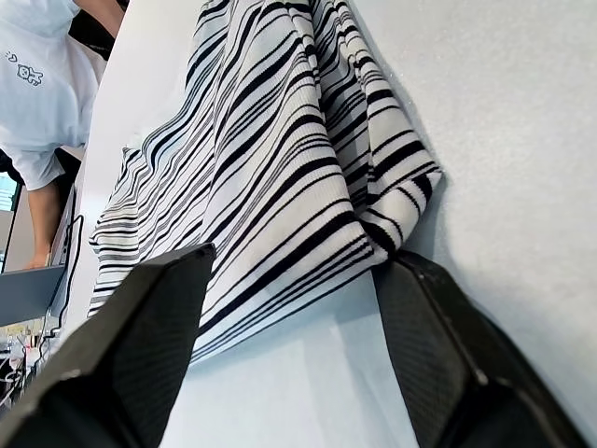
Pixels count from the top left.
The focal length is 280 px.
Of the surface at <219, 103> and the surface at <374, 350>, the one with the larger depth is the surface at <219, 103>.
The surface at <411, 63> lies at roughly 0.103 m from the camera.
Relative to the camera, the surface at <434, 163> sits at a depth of 0.088 m.
